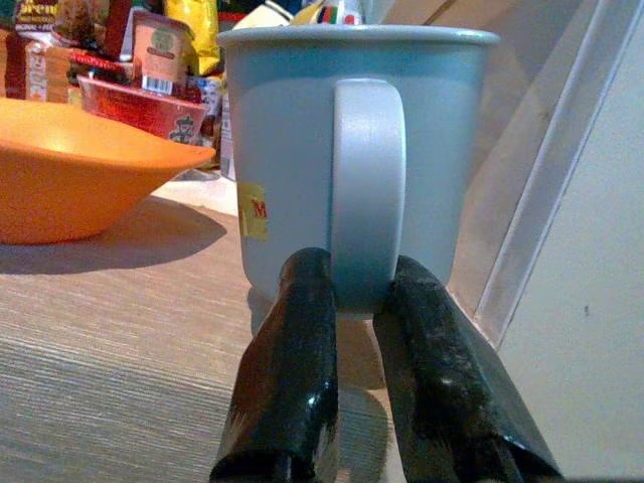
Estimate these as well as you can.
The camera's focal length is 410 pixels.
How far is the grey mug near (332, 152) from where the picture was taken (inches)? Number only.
3.6
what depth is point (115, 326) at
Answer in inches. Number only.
6.1
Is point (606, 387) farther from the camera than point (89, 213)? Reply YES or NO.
NO
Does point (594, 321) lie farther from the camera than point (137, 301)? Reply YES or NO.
NO
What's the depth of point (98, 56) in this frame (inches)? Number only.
20.5
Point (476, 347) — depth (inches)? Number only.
2.6
